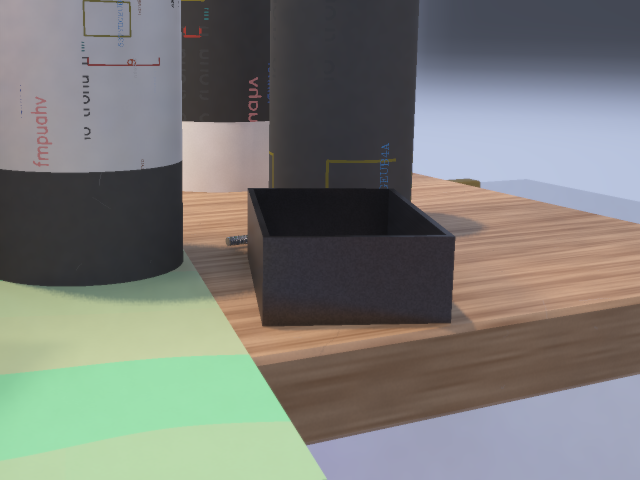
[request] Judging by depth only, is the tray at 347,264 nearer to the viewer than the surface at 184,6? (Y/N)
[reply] Y
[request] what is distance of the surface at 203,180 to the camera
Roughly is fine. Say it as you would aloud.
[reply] fifty-three centimetres
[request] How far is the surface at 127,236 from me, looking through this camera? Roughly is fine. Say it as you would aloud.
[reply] thirty-three centimetres
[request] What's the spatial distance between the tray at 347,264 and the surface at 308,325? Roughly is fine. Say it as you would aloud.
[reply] two centimetres
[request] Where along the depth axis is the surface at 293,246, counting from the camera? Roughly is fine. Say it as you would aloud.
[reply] twenty-eight centimetres
